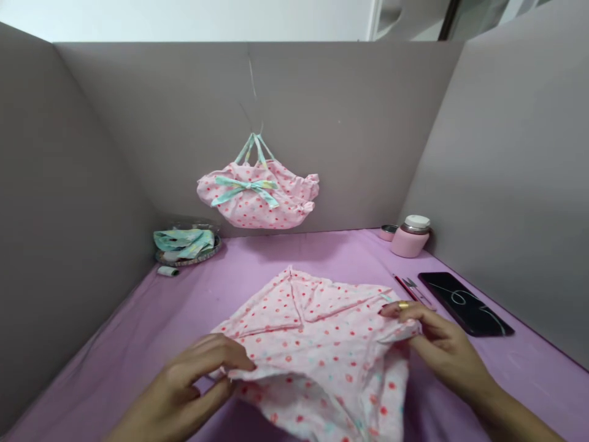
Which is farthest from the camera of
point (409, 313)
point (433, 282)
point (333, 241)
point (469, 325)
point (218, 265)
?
point (333, 241)

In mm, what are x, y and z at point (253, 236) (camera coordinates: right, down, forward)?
(-148, 75, 685)

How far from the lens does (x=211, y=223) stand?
61.1 cm

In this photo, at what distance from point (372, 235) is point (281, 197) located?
15.54 inches

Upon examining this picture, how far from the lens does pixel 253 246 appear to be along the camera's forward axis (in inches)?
24.36

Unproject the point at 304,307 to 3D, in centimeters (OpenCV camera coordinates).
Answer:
(2.0, 23.1, 38.2)

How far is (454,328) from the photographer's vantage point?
0.663 feet

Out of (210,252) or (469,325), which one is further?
(210,252)

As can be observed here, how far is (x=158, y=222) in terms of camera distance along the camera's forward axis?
576mm

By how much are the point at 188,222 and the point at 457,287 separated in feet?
2.44

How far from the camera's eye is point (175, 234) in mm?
535

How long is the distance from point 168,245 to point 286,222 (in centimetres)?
35.6

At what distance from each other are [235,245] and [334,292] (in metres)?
0.37

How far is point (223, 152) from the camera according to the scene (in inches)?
23.32

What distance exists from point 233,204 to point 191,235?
193 millimetres

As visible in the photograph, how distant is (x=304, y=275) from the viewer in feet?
1.48

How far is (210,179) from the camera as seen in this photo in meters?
0.45

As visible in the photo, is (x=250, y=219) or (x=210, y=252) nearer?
(x=250, y=219)

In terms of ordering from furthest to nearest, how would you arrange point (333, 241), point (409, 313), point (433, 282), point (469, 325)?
point (333, 241), point (433, 282), point (469, 325), point (409, 313)

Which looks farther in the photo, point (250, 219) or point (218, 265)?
point (218, 265)

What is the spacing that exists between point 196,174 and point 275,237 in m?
0.36

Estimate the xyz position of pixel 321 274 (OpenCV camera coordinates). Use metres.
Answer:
(0.068, 0.185, 0.495)

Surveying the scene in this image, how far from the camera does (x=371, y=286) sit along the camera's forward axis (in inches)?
15.00
